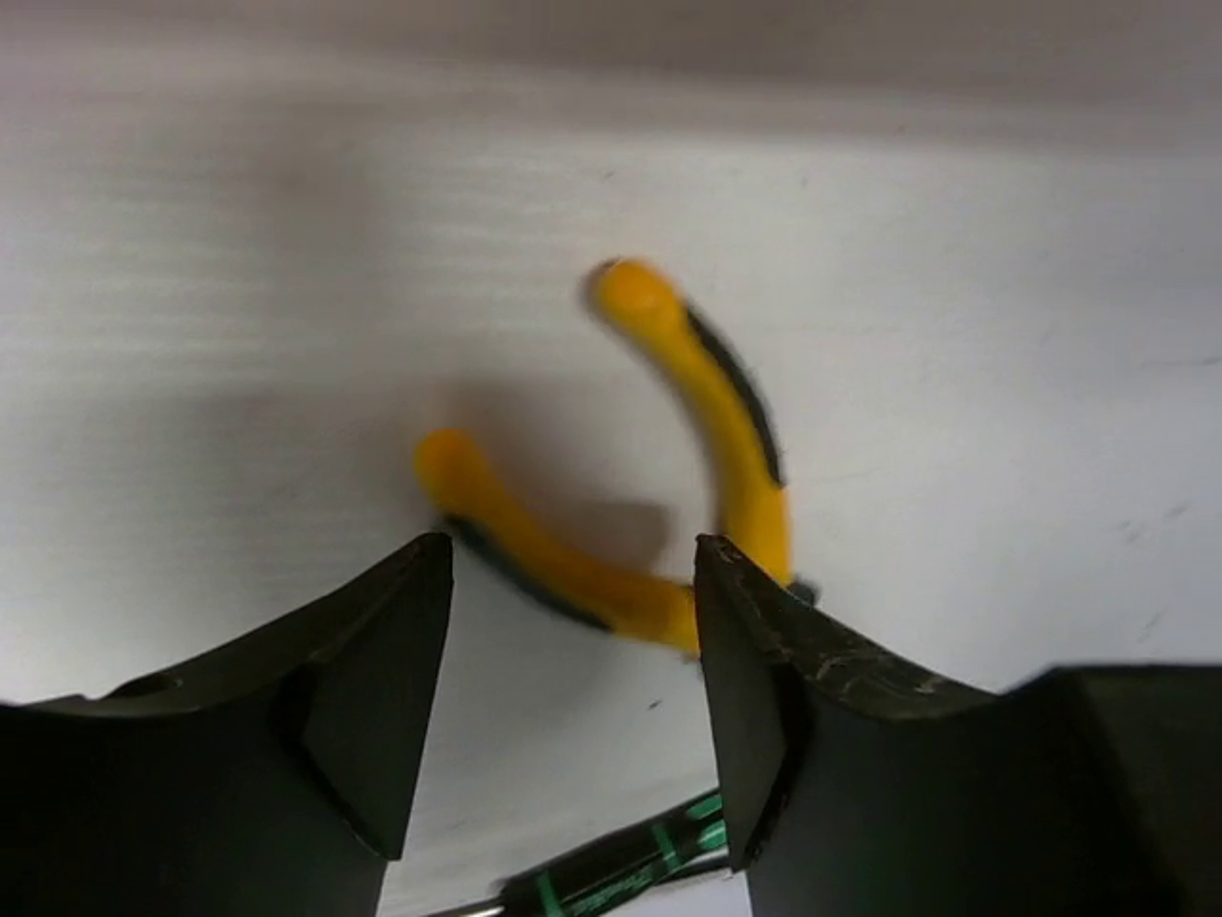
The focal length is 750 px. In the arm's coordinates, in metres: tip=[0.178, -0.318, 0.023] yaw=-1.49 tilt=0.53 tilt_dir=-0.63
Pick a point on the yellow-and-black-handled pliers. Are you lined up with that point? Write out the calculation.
Yellow-and-black-handled pliers: pixel (726, 402)
Spot straight below the gripper: (563, 539)
Gap right in the image ≈ 0.029 m
Gap up in the image ≈ 0.029 m
Image right, in the arm's axes = (cos(yaw), sin(yaw)) = (cos(-1.49), sin(-1.49)) = (0.081, -0.997)
Image up, in the arm's axes = (-sin(yaw), cos(yaw)) = (0.997, 0.081)
Move = gap right × image right + gap up × image up = 0.029 × (0.081, -0.997) + 0.029 × (0.997, 0.081) = (0.031, -0.027) m
Target = tip + move = (0.178, -0.318) + (0.031, -0.027) = (0.209, -0.345) m
Distance to move = √(0.031² + (-0.027)²) = 0.041 m
Lined up (within 0.02 m)? 0.041 ≥ 0.02, so no
